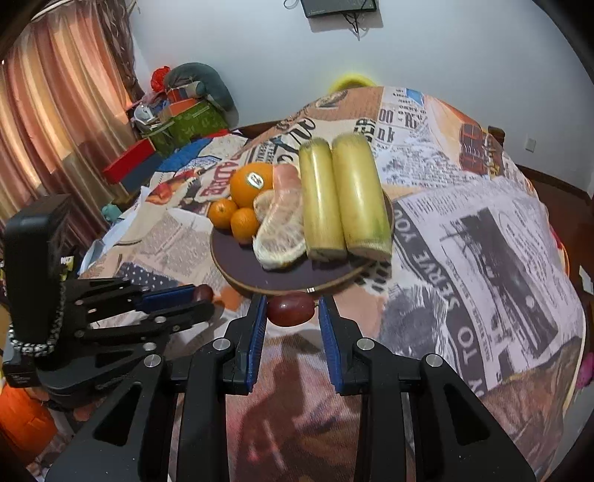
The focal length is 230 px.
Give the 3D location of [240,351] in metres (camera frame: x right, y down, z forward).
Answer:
(-0.017, 0.037, 0.073)

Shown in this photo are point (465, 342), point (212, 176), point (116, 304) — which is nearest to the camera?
point (465, 342)

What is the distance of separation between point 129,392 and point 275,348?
0.122 meters

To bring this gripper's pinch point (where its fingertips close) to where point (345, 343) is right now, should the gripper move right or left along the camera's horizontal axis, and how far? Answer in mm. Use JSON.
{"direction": "right", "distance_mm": 19}

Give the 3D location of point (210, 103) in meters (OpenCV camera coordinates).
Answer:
(-0.592, -1.056, 1.386)

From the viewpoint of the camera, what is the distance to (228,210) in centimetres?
24.0

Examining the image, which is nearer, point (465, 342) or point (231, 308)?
point (465, 342)

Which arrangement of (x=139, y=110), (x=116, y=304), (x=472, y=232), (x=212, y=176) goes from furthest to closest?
(x=139, y=110) > (x=212, y=176) > (x=472, y=232) > (x=116, y=304)

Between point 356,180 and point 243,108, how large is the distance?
5.526ft

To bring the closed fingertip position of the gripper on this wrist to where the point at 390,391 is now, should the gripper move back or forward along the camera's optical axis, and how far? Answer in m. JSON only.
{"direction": "back", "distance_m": 0.077}

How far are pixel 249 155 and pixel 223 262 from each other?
24.7cm

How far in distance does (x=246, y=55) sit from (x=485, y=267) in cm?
167.1

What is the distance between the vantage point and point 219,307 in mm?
199

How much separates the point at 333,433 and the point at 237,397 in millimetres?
71

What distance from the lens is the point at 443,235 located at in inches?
7.36

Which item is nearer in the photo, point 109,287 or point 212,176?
point 109,287

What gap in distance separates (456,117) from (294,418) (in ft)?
2.033

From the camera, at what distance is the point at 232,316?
0.190 m

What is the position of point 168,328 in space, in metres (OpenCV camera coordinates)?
(-0.080, 0.055, 0.130)

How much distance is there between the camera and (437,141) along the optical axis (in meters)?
0.334

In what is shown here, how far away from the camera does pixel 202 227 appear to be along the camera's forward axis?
0.935 ft

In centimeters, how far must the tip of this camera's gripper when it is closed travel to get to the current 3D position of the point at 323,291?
5.7

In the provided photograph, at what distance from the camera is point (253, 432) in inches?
4.50

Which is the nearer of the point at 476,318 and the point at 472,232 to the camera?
the point at 476,318

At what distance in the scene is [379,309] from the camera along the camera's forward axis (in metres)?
0.158

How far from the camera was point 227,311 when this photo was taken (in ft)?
0.640

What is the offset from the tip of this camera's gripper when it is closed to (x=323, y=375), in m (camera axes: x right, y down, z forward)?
(0.021, 0.051, 0.007)
